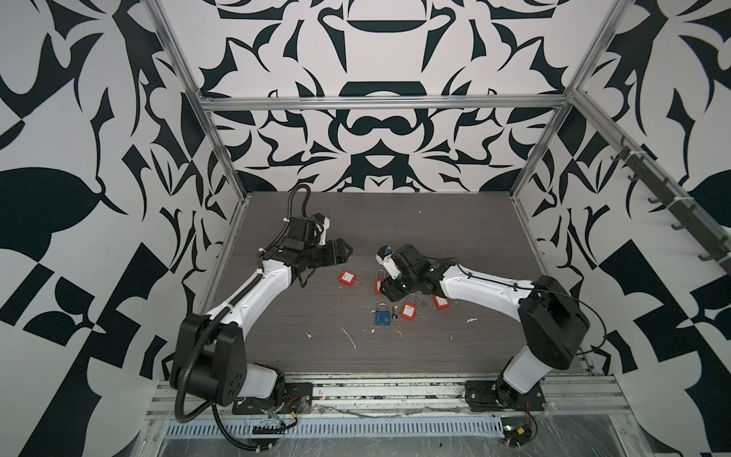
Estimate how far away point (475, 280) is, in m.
0.574
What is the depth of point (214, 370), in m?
0.422
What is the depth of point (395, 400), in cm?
75.6
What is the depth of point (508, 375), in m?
0.639
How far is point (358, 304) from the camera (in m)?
0.925
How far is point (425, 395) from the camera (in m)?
0.767
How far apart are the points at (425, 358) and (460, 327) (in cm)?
14.9
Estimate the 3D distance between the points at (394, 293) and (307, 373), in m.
0.336
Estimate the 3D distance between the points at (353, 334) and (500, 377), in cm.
40.4
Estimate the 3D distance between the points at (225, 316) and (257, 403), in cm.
37.4
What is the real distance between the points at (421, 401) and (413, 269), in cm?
36.0
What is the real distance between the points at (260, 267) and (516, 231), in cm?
98.7
